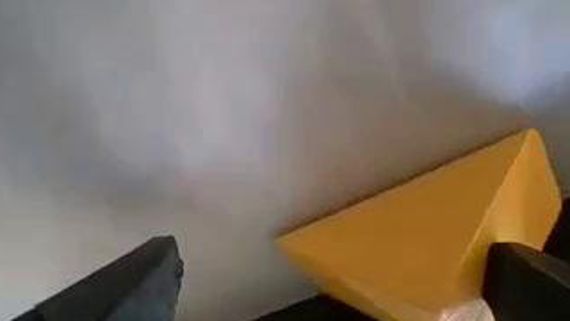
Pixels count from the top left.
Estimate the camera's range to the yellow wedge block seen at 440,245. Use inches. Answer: approx. 4.3in
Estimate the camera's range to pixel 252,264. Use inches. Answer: approx. 5.5in
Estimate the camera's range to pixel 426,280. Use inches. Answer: approx. 4.2in
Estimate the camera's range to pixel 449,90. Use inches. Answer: approx. 4.1in
